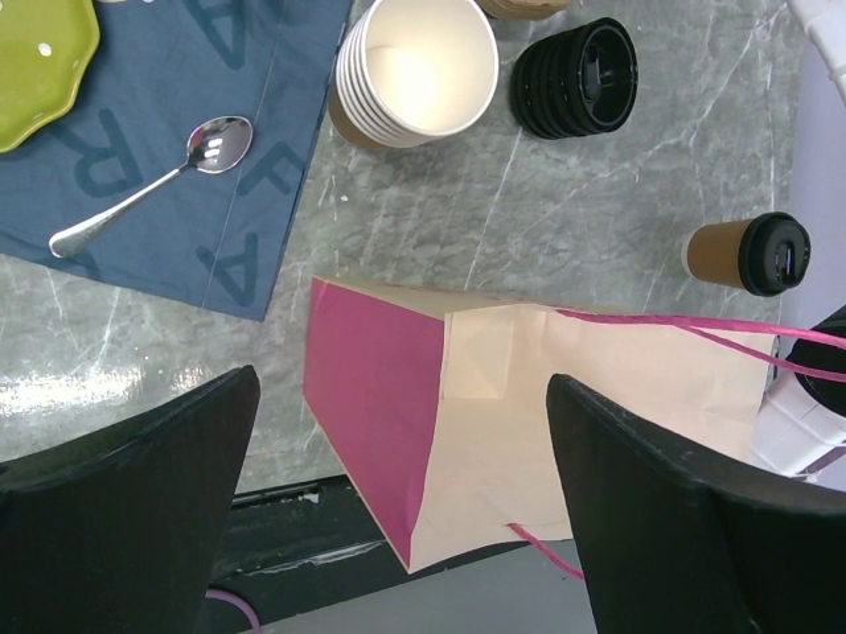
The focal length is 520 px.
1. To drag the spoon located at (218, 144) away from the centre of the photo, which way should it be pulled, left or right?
left
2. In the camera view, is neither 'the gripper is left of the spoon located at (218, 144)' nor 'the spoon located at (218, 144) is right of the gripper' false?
no
